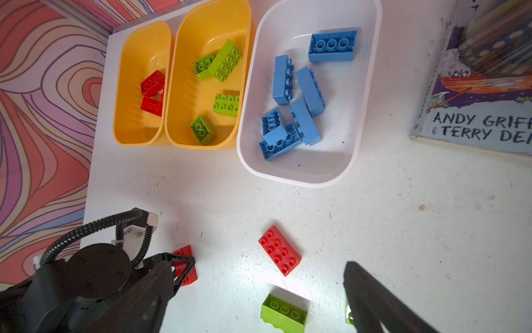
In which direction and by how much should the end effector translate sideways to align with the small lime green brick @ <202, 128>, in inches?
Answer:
4.0 inches left
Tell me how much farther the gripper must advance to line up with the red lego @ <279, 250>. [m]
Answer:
about 0.140 metres
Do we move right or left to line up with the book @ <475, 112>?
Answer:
right
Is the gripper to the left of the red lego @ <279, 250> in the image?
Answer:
yes
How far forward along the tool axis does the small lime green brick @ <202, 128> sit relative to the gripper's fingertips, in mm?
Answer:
about 299 millimetres
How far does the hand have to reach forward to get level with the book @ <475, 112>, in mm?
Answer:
about 145 millimetres
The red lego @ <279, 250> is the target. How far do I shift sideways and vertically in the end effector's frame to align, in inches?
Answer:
1.6 inches right / 5.9 inches down
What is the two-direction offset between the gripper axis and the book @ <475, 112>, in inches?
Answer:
9.7 inches right / 1.7 inches up
